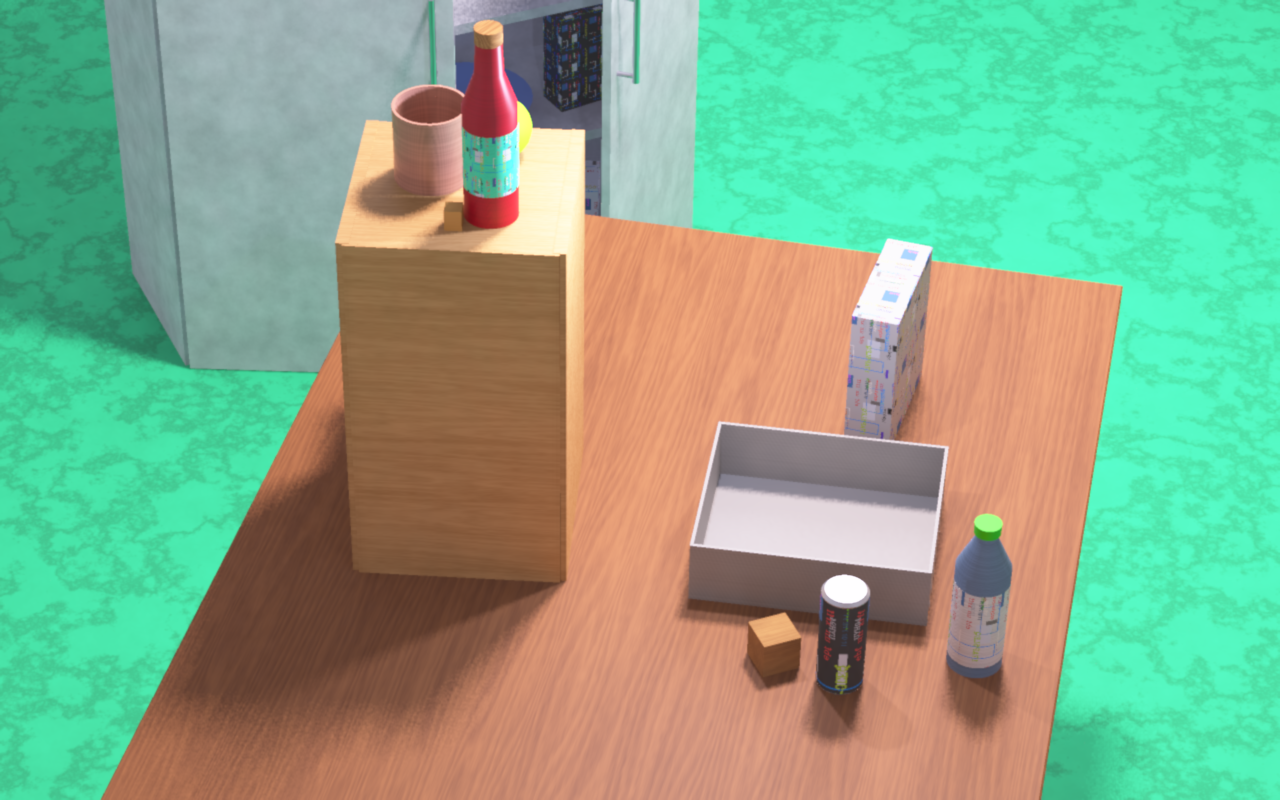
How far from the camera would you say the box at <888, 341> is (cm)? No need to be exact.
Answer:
362 cm
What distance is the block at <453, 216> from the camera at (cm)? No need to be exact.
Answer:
326 cm
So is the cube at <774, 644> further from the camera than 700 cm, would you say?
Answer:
no
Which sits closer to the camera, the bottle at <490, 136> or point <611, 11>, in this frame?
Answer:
the bottle at <490, 136>
